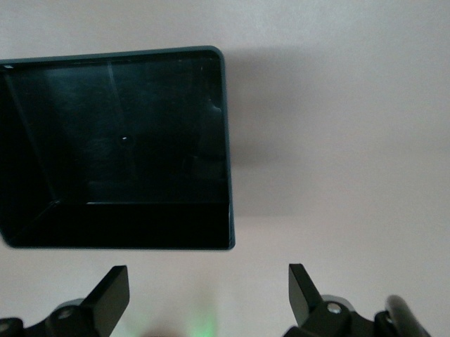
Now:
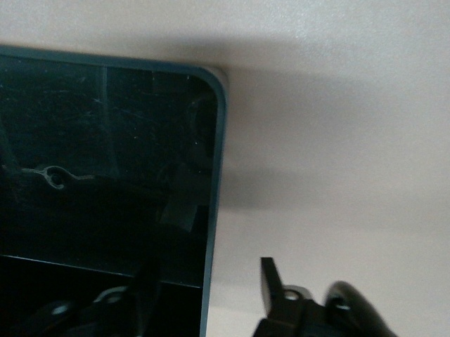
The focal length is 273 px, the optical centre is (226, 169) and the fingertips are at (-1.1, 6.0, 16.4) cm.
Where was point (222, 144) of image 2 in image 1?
[228, 93]
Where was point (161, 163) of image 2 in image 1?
[190, 116]
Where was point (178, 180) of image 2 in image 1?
[202, 125]
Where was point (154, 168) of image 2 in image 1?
[186, 120]
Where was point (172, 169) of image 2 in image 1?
[197, 119]
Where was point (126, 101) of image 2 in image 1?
[165, 80]
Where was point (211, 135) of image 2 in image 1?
[218, 89]
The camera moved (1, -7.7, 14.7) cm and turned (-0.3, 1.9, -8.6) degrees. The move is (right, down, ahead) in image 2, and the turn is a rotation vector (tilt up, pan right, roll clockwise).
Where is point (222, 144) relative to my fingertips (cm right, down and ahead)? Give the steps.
Same point in image 1: (228, 93)
Lens distortion: small
Corrected for the turn = (228, 93) rotated by (0.3, -1.9, 8.6) degrees = (230, 92)
Disparity in y = 92 − 144 = -52 px
Pixels from centre = 92 − 169 = -77 px
Depth = (focal length × move down − pixels from centre × move ahead) / disparity = (273 × (-7.7) − (-77) × 14.7) / (-52) = (-2102.1 − (-1131.9)) / (-52) = -970.2 / (-52) = 18.7 cm
Right of the camera = (x − centre x) × depth / focal length = (222 − 226) × 18.7 / 273 = -0.3 cm
Down from the camera = (y − centre y) × depth / focal length = (144 − 169) × 18.7 / 273 = -1.7 cm
Offset = (right, down, depth) − fingertips = (-0.3, -1.7, 18.7) − (-1.1, 6.0, 16.4) = (0.8, -7.7, 2.3) cm
Between the fingers? no
